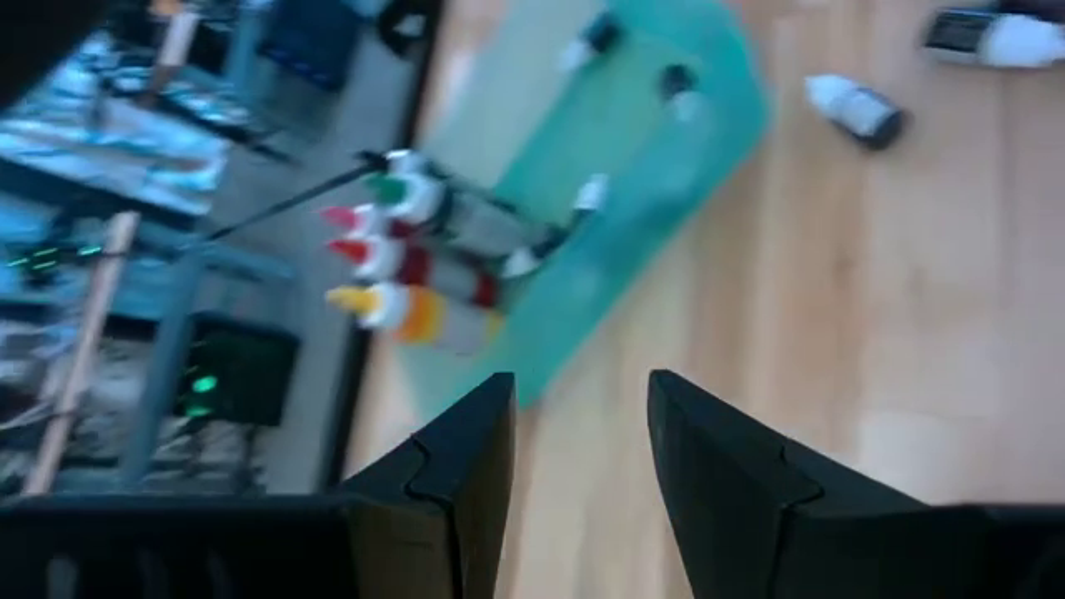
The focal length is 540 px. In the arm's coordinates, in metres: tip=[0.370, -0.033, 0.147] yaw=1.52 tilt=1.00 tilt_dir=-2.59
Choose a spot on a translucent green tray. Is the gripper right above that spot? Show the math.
Translucent green tray: at (541, 130)
Where the gripper would land: (822, 471)
Gap right in the picture: about -0.144 m
Gap up in the picture: about 0.258 m
Picture right, in the arm's axes = (cos(yaw), sin(yaw)) = (cos(1.52), sin(1.52)) = (0.051, 0.999)
Picture up, in the arm's axes = (-sin(yaw), cos(yaw)) = (-0.999, 0.051)
Move = gap right * picture right + gap up * picture up = -0.144 * (0.051, 0.999) + 0.258 * (-0.999, 0.051) = (-0.265, -0.131) m
Target = tip + move = (0.370, -0.033) + (-0.265, -0.131) = (0.105, -0.164) m
Distance to move = sqrt((-0.265)^2 + (-0.131)^2) = 0.296 m
Lined up (within 0.02 m)? 0.296 >= 0.02, so no
